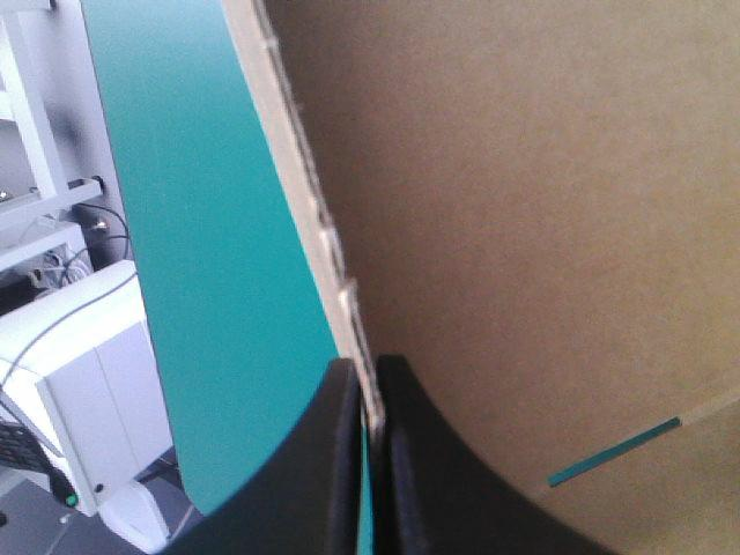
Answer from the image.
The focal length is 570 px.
Q1. Estimate depth: the spot at pixel (86, 430).
Options: 173 cm | 337 cm
A1. 173 cm

Q2. please estimate depth for the spot at pixel (76, 156)
Options: 130 cm | 211 cm
A2. 211 cm

Q3. How much more depth does the spot at pixel (60, 187) have than the spot at pixel (325, 526)?
Options: 202 cm | 421 cm
A3. 202 cm

Q4. Along the viewing direction, how far away is the spot at pixel (306, 468)?
Options: 8 cm | 12 cm
A4. 8 cm

Q5. Depth estimate for the spot at pixel (471, 482), please.
Options: 7 cm | 3 cm | 2 cm | 4 cm
A5. 7 cm

Q6. Compute the depth of the spot at pixel (88, 419) in camera coordinates.
Options: 173 cm | 111 cm
A6. 173 cm

Q7. Find the distance between the spot at pixel (88, 419) and the spot at pixel (471, 482).
Options: 192 cm | 88 cm | 18 cm | 40 cm
A7. 192 cm

